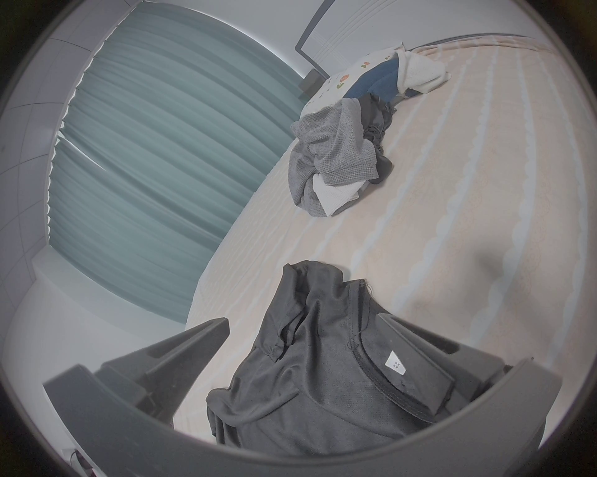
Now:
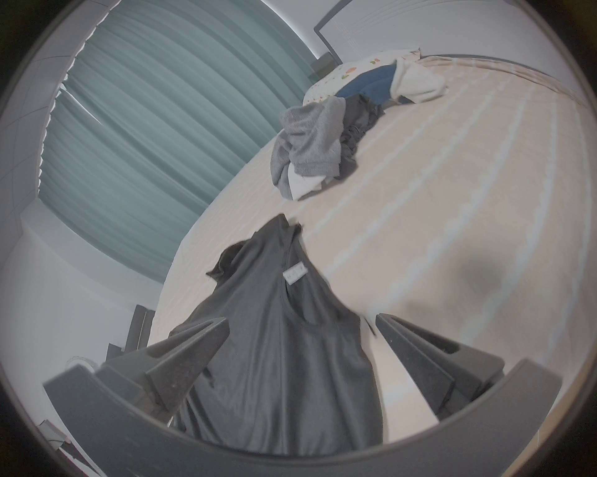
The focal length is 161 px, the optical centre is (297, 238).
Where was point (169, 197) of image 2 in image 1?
[181, 236]
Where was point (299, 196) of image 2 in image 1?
[333, 210]
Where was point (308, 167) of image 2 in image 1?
[344, 173]
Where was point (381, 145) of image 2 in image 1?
[410, 139]
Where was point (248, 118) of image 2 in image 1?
[248, 147]
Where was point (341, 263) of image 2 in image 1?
[419, 279]
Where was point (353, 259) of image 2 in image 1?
[433, 271]
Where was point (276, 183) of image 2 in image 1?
[298, 203]
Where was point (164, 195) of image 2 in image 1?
[176, 235]
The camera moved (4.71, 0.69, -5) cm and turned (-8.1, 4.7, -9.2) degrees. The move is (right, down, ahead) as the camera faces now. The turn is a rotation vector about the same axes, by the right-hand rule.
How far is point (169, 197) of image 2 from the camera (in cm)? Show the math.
Same point in image 1: (181, 236)
Lens distortion: too large to triangulate
Depth by eye ≈ 133.1 cm
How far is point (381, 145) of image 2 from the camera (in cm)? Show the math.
Same point in image 1: (410, 139)
Lens distortion: too large to triangulate
Depth by eye ≈ 26.1 cm
